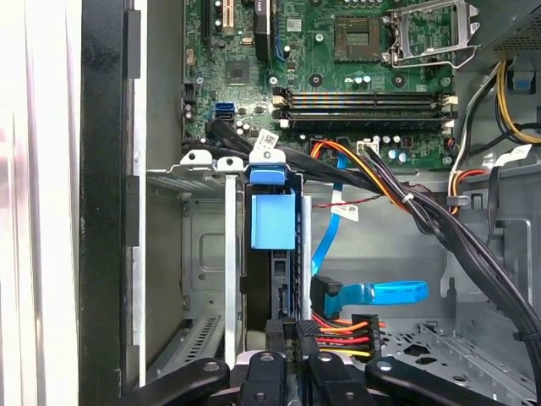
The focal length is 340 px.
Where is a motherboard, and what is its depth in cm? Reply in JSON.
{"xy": [299, 69], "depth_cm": 30.4}
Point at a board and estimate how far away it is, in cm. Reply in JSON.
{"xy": [226, 72], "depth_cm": 30.4}
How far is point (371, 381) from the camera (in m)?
0.106
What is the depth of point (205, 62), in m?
0.304
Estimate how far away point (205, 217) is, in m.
0.316
